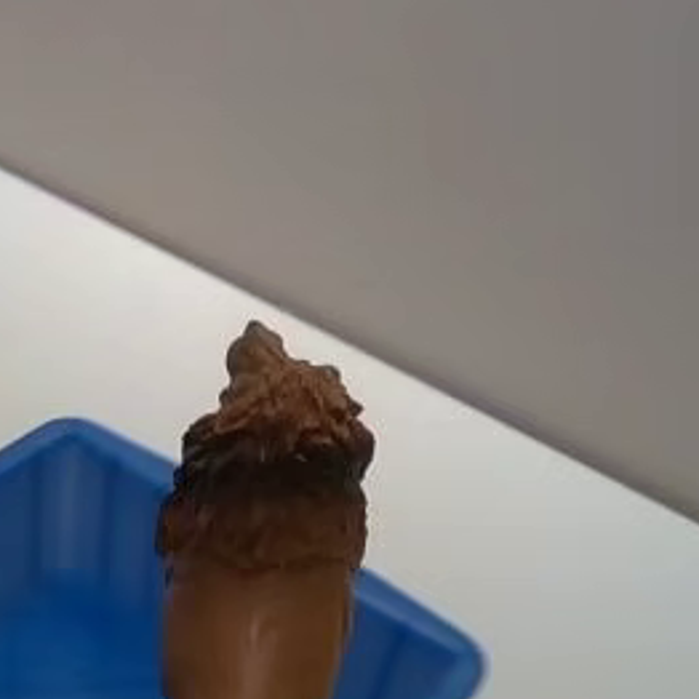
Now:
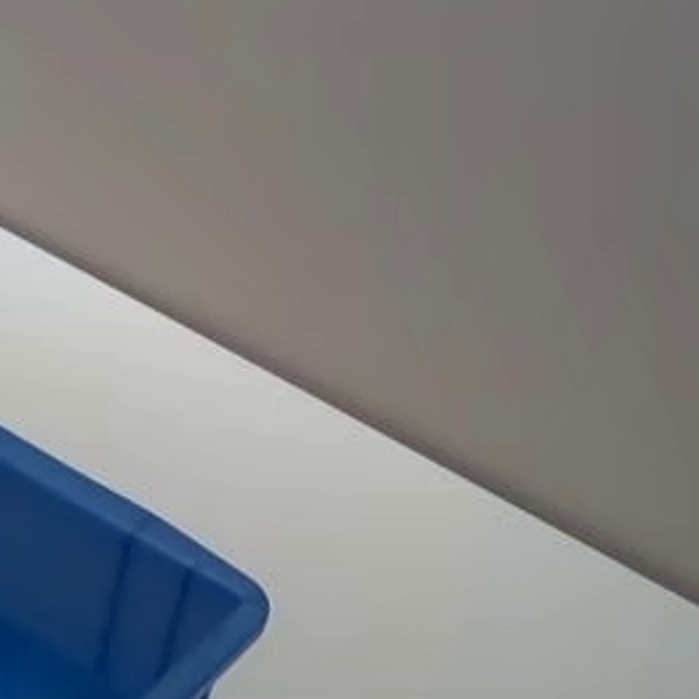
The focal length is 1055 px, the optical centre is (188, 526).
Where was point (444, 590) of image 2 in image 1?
[643, 622]
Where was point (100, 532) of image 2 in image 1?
hidden
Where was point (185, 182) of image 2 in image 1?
[357, 203]
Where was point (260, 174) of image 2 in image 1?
[436, 194]
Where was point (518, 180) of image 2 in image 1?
out of view
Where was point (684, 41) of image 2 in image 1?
out of view
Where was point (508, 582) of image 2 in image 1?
out of view
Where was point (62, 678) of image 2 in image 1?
out of view
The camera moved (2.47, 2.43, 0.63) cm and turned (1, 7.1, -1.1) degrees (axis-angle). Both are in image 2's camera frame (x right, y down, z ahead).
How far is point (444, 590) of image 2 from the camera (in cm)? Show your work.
Same point in image 1: (643, 622)
Lens distortion: small
With the camera's turn undone = (643, 622) rotated by (-1, -7.1, 1.1) degrees = (494, 643)
Disparity in y = 643 - 590 = 53 px
Pixels from centre = 643 - 526 = 117 px
Depth = (focal length * move down - pixels from centre * move ahead) / disparity = (1055 * 2.43 - 117 * 0.63) / 53 = (2563.65 - 73.71) / 53 = 2489.94 / 53 = 47.0 cm
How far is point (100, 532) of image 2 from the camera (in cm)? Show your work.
Same point in image 1: hidden, so can't triangulate
Depth: about 34.4 cm
